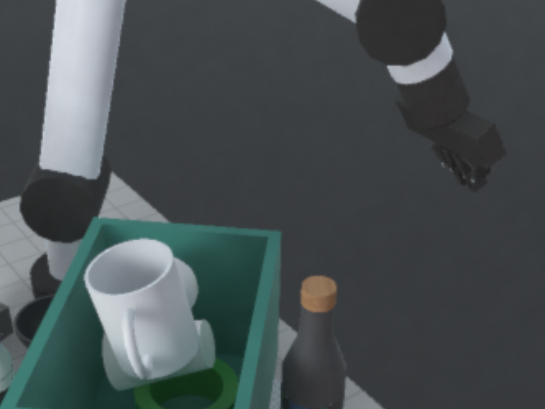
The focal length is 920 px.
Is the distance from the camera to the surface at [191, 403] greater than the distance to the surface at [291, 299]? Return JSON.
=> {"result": false}
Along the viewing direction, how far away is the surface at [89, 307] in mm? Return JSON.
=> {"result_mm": 942}
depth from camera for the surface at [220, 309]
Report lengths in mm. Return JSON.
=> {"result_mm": 1016}
